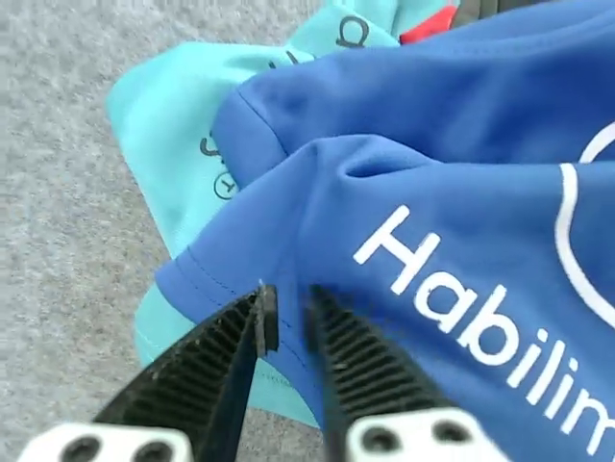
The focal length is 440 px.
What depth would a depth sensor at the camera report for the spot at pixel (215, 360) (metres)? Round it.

0.10 metres

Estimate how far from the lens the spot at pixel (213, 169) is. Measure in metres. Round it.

0.19 metres

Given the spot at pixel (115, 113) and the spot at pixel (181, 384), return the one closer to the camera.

the spot at pixel (181, 384)

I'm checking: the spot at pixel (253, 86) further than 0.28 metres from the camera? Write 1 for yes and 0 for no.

0

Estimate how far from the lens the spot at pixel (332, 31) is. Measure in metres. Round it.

0.19 metres

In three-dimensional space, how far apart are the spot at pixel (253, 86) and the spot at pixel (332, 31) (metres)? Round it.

0.05 metres

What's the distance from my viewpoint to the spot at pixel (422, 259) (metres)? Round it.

0.12 metres

